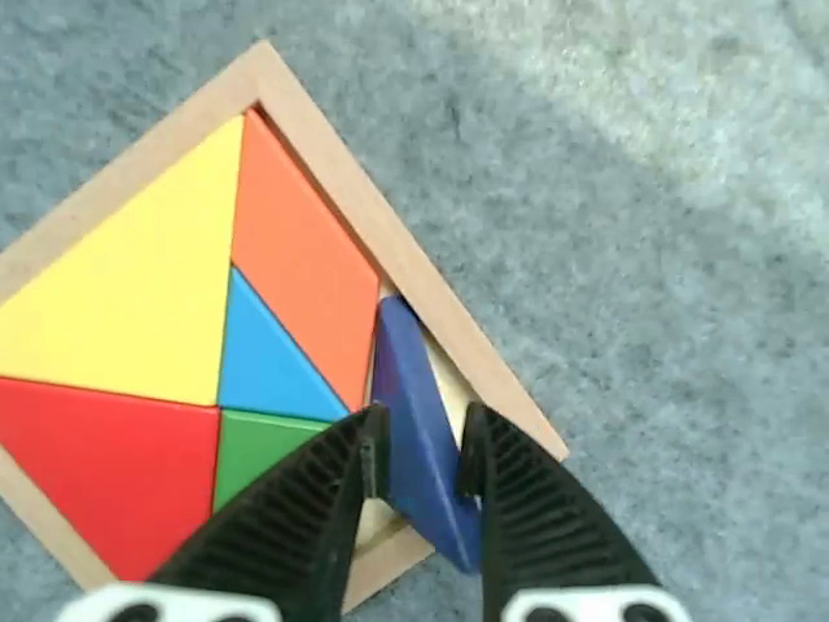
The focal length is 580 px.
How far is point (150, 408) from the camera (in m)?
0.139
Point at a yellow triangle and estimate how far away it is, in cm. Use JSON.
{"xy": [144, 279], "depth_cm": 13.4}
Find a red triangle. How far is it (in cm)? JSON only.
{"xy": [104, 455], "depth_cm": 14.1}
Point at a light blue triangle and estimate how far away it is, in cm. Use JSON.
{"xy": [271, 357], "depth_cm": 13.8}
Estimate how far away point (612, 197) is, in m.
0.143
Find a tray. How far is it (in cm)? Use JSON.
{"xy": [336, 183], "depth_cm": 13.4}
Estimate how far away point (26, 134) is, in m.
0.140
